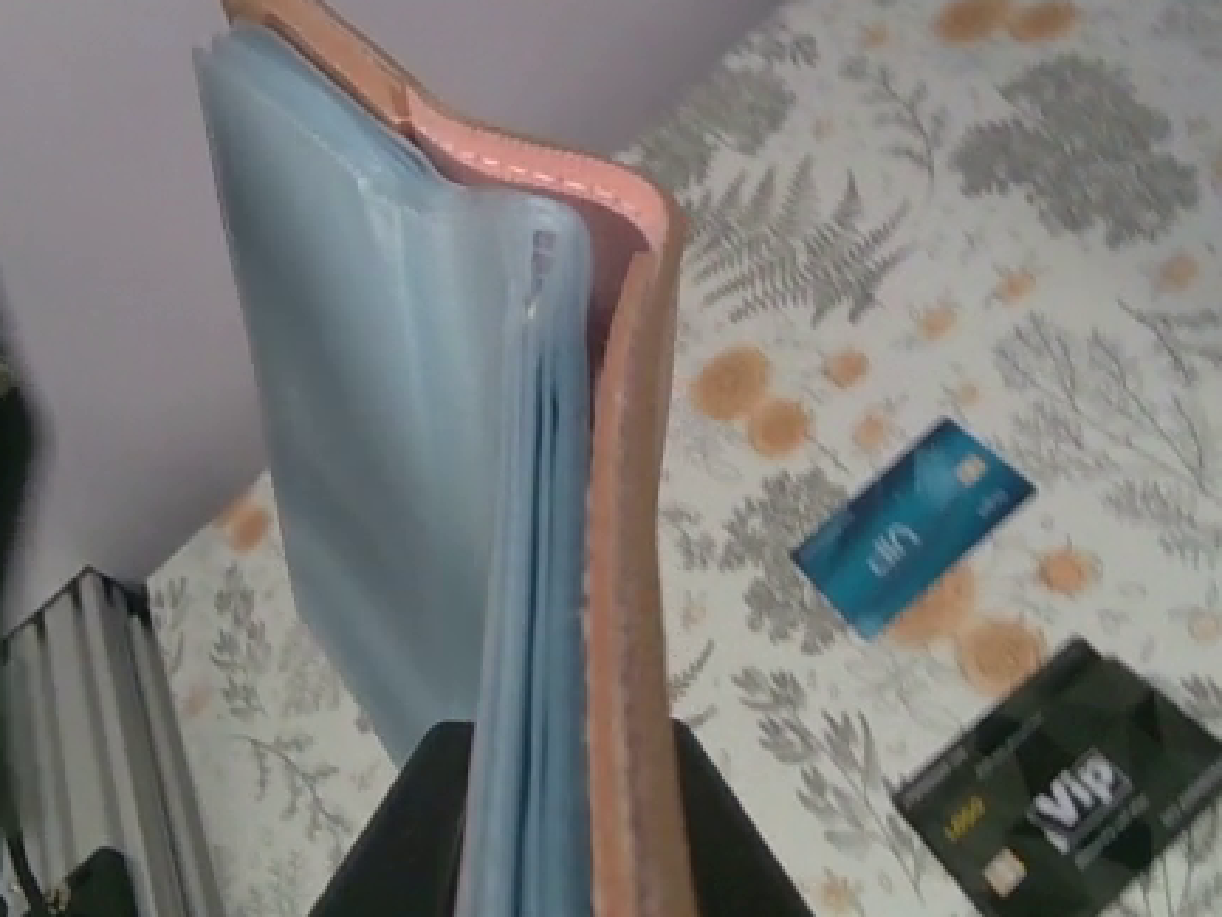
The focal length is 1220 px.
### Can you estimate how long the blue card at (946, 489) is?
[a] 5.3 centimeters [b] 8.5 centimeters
[b] 8.5 centimeters

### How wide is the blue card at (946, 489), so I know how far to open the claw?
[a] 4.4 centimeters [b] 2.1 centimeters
[a] 4.4 centimeters

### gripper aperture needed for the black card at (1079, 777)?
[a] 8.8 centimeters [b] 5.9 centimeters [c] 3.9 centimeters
[a] 8.8 centimeters

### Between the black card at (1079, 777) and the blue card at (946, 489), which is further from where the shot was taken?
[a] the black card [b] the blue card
[b] the blue card

